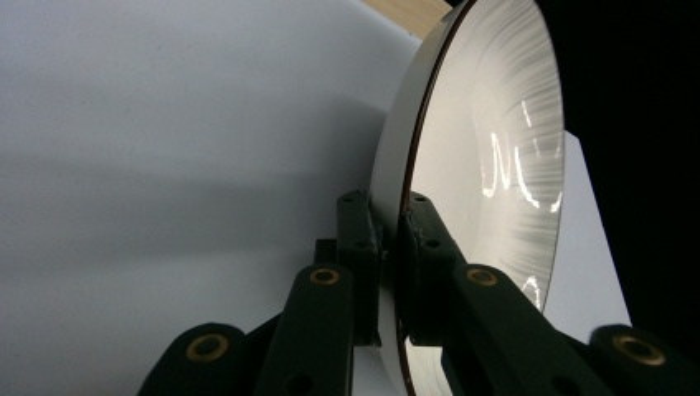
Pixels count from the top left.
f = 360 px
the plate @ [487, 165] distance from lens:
19 cm
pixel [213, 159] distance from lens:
12 cm
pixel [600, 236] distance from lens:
46 cm
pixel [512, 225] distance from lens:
20 cm
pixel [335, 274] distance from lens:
7 cm
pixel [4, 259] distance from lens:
8 cm
